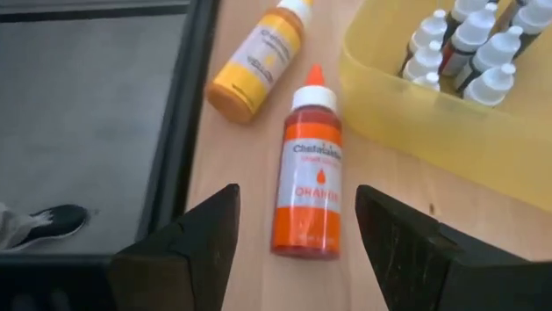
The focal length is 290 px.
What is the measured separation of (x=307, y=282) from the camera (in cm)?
15.3

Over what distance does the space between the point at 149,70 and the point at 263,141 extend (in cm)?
136.4

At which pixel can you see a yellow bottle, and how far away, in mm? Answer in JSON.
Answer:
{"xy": [256, 58], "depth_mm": 181}

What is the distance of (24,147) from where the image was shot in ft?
4.069

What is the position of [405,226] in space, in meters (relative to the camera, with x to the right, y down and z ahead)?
(0.034, 0.018, 0.074)

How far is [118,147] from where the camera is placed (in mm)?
1192

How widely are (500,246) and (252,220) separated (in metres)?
0.136

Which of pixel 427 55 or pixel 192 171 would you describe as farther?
pixel 192 171

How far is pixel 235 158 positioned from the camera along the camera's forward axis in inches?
7.41

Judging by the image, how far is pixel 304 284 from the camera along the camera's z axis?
0.152 meters

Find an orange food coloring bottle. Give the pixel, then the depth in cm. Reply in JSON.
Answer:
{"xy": [314, 177], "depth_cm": 14.0}

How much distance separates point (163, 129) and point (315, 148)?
11.5 cm

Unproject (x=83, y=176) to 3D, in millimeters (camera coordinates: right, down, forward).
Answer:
(-788, 84, 1150)

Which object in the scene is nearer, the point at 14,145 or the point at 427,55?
the point at 427,55

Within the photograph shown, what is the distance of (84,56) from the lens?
143.5 centimetres

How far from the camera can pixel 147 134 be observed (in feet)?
3.941

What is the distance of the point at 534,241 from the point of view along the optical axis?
15.1 cm

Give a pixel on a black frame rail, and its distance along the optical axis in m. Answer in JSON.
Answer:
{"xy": [191, 76], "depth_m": 0.218}

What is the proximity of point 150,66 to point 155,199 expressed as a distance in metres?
1.376

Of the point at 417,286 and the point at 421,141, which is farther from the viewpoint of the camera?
the point at 421,141
